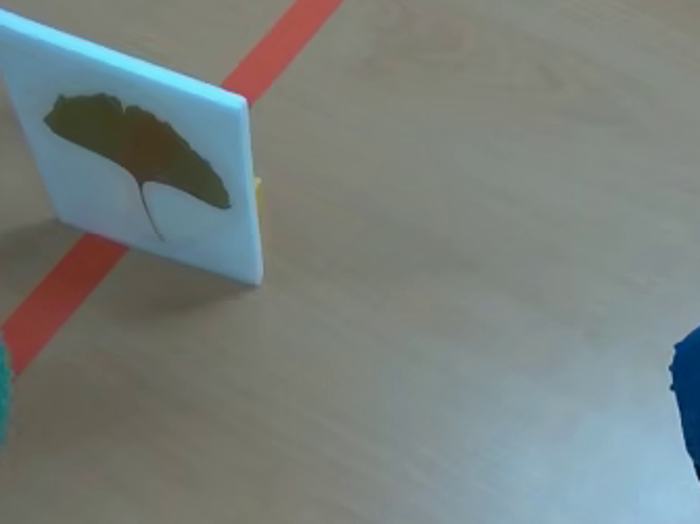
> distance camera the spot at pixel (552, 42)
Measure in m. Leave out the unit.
0.407
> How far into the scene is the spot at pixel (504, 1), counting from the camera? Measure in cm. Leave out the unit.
42.4
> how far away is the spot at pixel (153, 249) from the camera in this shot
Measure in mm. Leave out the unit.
342
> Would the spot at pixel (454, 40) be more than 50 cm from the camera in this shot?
No.
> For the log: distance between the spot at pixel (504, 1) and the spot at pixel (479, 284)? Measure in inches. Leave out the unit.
6.7
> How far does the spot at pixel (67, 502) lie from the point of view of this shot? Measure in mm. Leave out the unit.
288
